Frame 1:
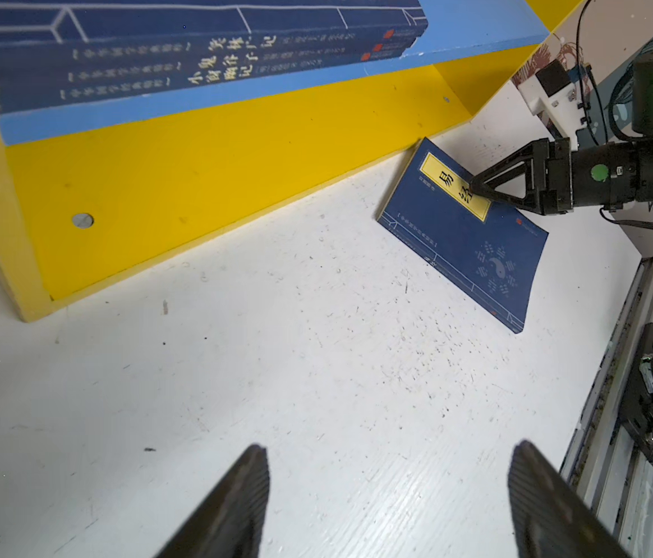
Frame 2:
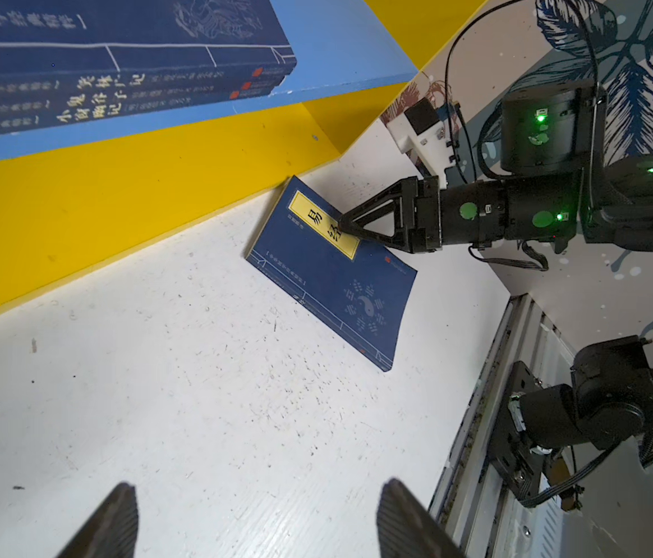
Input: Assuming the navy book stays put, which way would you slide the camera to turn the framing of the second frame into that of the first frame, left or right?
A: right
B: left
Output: B
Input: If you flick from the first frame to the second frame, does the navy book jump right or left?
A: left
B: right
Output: A
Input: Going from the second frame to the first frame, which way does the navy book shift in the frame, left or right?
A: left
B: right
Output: B
